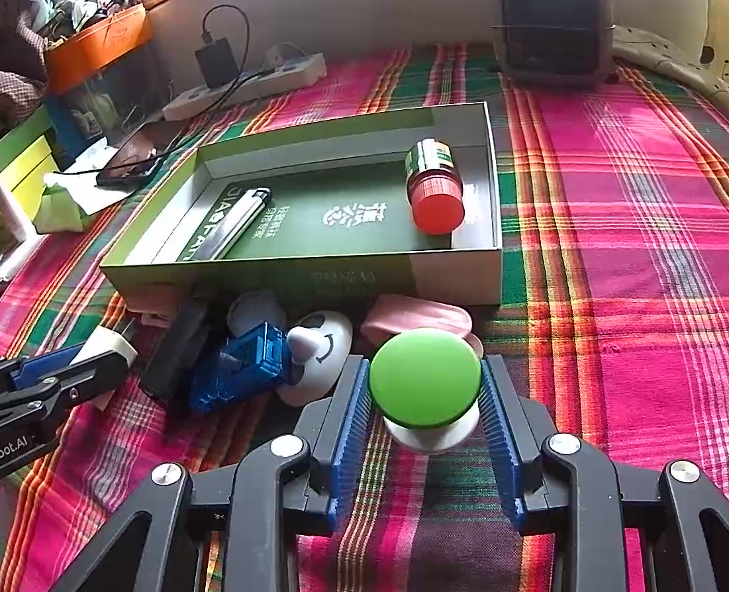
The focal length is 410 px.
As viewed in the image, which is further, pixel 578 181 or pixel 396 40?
pixel 396 40

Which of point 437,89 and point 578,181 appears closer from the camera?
point 578,181

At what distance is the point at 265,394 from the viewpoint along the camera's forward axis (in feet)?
0.590

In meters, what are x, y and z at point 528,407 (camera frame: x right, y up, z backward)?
(0.039, -0.028, -0.091)

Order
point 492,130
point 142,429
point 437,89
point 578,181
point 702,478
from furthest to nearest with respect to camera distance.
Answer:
point 437,89 → point 492,130 → point 578,181 → point 142,429 → point 702,478

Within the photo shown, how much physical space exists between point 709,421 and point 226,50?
25.58 inches

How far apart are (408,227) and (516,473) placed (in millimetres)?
174

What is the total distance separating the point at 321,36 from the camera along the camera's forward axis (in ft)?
1.745

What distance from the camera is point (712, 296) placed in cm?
14.4

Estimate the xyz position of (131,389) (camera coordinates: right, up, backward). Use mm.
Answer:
(-134, -55, -201)

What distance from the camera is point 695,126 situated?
0.794 feet

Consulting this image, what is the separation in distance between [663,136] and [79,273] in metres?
0.516

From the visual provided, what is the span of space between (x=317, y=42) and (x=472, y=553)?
2.128ft

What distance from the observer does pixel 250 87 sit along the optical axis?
0.482 meters

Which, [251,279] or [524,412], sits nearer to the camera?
[524,412]

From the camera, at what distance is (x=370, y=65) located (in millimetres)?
479

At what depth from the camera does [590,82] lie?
30.7cm

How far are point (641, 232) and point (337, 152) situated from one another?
218 millimetres

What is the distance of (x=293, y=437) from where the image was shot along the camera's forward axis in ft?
0.281

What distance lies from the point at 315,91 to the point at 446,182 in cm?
32.4

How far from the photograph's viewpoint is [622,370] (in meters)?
0.140

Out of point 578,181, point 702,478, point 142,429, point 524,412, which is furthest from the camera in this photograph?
point 578,181

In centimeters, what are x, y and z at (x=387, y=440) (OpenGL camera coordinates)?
(0.8, -5.6, -15.2)
